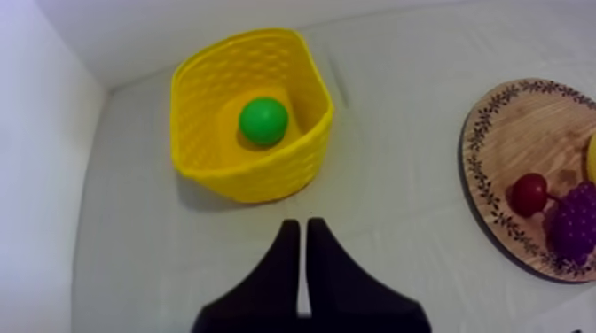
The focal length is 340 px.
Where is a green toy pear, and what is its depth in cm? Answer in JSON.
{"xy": [263, 121], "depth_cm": 44.9}
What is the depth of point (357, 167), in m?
0.457
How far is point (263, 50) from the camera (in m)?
0.488
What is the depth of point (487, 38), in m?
0.533
